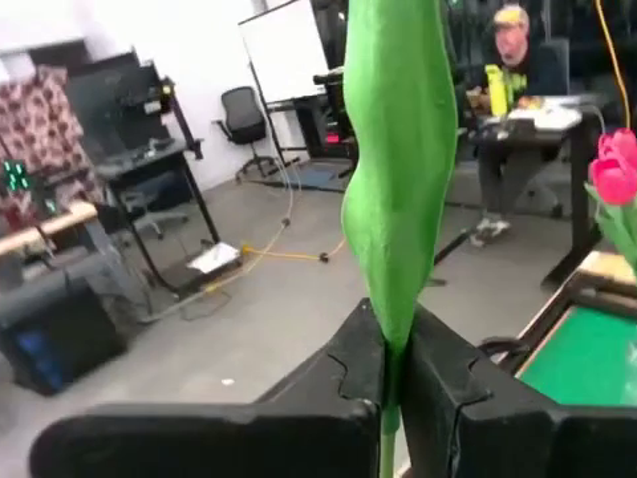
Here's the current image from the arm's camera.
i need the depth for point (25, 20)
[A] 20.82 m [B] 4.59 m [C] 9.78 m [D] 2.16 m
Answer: B
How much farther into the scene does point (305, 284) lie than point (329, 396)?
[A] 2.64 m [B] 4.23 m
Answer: A
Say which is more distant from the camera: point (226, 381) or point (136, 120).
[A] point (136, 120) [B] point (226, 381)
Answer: A
